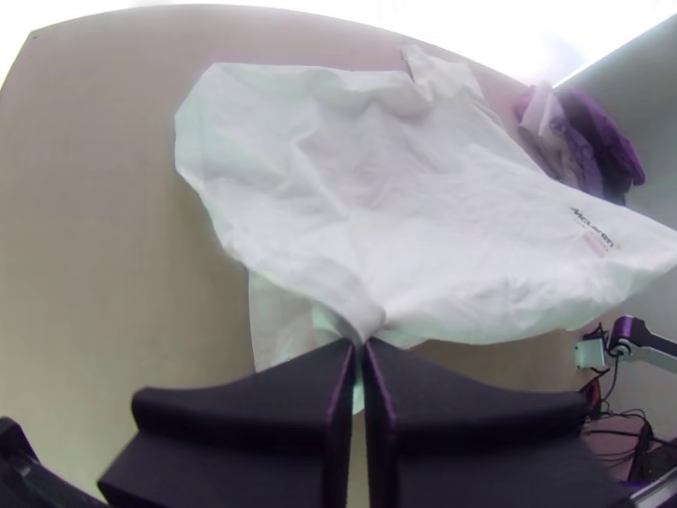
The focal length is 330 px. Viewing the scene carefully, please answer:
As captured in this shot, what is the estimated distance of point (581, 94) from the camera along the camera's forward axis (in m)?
0.510

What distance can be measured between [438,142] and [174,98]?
355 mm

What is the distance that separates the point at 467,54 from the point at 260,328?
0.850 meters

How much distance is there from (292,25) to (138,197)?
34.9cm

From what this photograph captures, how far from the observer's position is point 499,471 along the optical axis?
1.30 inches

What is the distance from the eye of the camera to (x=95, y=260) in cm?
23.9

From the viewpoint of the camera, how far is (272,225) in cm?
29.4

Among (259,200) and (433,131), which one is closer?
(259,200)

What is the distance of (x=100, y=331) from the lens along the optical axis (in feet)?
0.742

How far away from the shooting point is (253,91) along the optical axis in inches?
13.18

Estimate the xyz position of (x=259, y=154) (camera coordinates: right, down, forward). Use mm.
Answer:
(-81, -100, 312)

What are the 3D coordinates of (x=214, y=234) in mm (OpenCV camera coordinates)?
(-118, -19, 294)

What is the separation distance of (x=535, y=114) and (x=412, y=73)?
0.312 metres

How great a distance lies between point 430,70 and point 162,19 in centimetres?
44.6

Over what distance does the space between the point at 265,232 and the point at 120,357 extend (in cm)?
17.7

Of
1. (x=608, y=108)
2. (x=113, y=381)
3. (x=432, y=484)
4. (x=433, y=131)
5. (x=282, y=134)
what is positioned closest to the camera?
(x=432, y=484)

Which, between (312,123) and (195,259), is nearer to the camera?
(195,259)

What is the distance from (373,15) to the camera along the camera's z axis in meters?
0.555

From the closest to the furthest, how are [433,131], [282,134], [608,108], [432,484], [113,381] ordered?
[432,484], [113,381], [282,134], [433,131], [608,108]

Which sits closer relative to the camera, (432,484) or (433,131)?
(432,484)

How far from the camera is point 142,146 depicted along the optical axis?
28.2 centimetres

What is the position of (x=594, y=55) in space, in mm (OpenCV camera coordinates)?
(891, -720, 709)

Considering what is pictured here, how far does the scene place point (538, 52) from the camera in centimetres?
73.1
